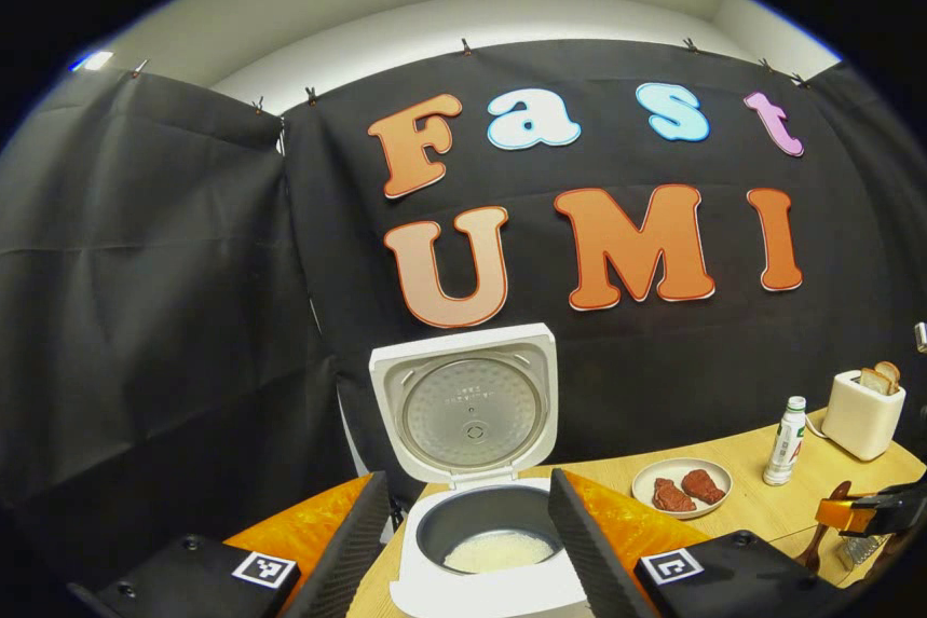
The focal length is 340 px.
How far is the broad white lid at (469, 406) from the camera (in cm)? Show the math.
Actual size ≈ 23.4 cm
Edges: (382, 417), (556, 396)
Size in the image = sqrt((556 - 382)^2 + (417 - 396)^2) = 175 px
Depth = focal length * actual size / size in the image = 340 * 23.4 / 175 = 45.5 cm
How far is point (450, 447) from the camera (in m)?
0.478
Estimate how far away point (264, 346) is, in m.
0.754
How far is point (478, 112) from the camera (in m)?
0.712
